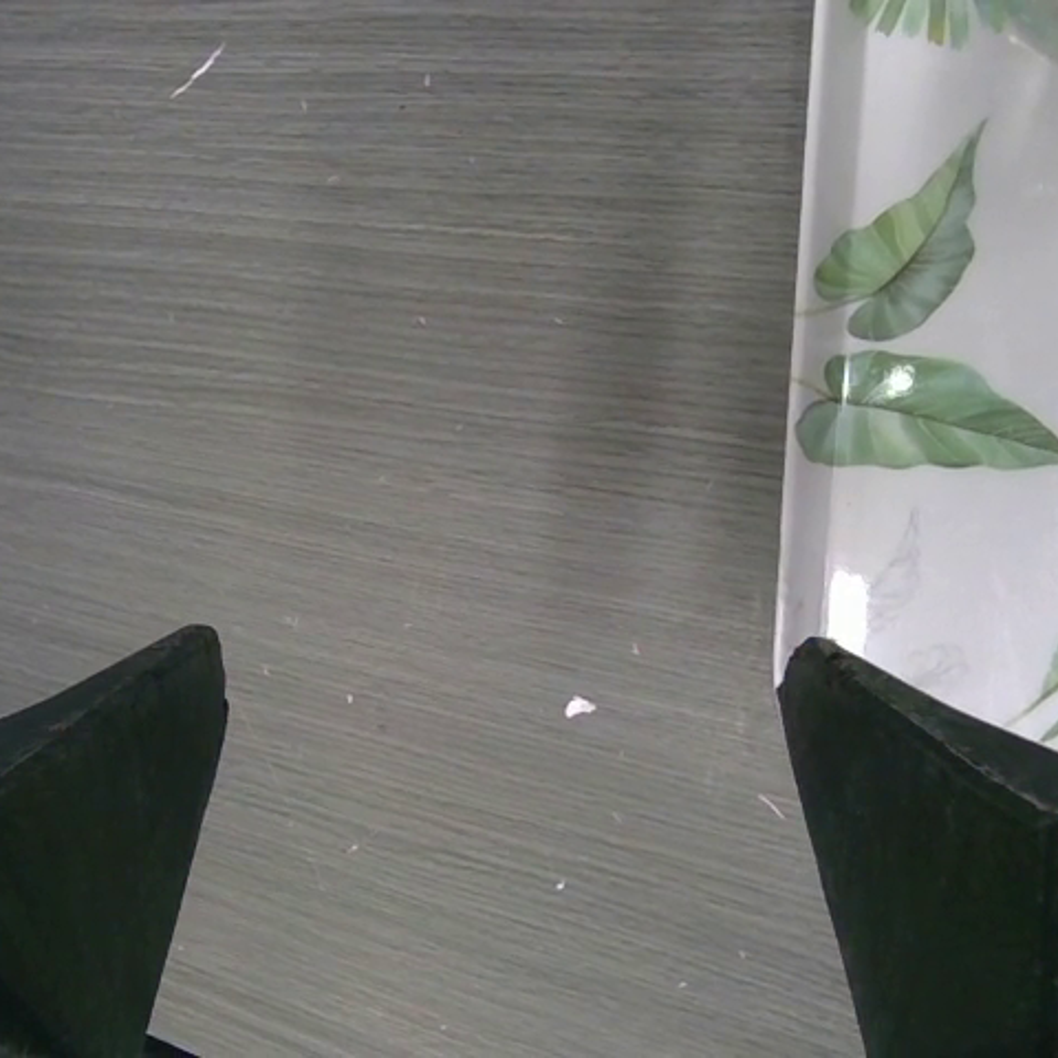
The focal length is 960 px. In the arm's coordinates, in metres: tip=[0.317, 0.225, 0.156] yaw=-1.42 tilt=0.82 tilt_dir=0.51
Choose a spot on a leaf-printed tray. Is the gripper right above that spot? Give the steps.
Leaf-printed tray: pixel (1008, 554)
Spot straight below the gripper: (675, 546)
Offset right in the image ≈ 0.088 m
Offset up in the image ≈ 0.003 m
Image right, in the arm's axes = (cos(yaw), sin(yaw)) = (cos(-1.42), sin(-1.42)) = (0.150, -0.989)
Image up, in the arm's axes = (-sin(yaw), cos(yaw)) = (0.989, 0.150)
Move = offset right * image right + offset up * image up = 0.088 * (0.150, -0.989) + 0.003 * (0.989, 0.150) = (0.016, -0.087) m
Target = tip + move = (0.317, 0.225) + (0.016, -0.087) = (0.333, 0.138) m
Length of the move = sqrt(0.016^2 + (-0.087)^2) = 0.088 m
Lined up (within 0.02 m)? 0.088 >= 0.02, so no
